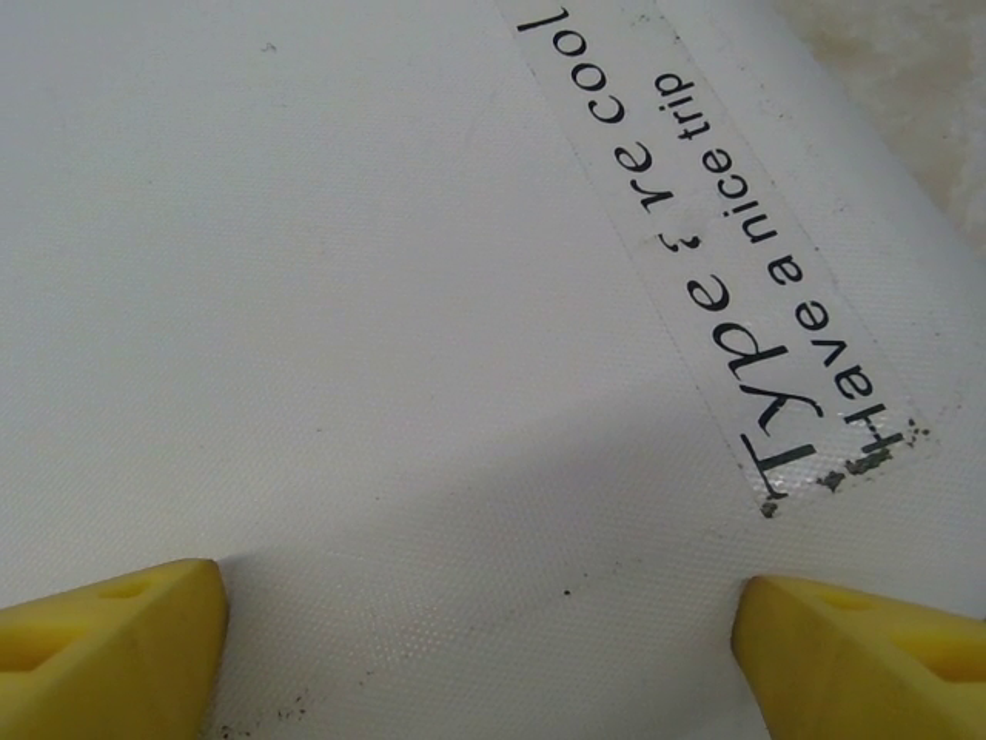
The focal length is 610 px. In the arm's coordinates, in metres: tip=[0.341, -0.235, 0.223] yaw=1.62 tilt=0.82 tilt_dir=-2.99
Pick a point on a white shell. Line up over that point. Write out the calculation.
White shell: pixel (385, 307)
Spot straight below the gripper: (494, 597)
Gap right in the image ≈ -0.022 m
Gap up in the image ≈ 0.054 m
Image right, in the arm's axes = (cos(yaw), sin(yaw)) = (cos(1.62), sin(1.62)) = (-0.049, 0.999)
Image up, in the arm's axes = (-sin(yaw), cos(yaw)) = (-0.999, -0.049)
Move = gap right × image right + gap up × image up = -0.022 × (-0.049, 0.999) + 0.054 × (-0.999, -0.049) = (-0.053, -0.025) m
Goal = tip + move = (0.341, -0.235) + (-0.053, -0.025) = (0.288, -0.260) m
Distance to move = √((-0.053)² + (-0.025)²) = 0.059 m
Already lined up (within 0.02 m)? 0.059 ≥ 0.02, so no
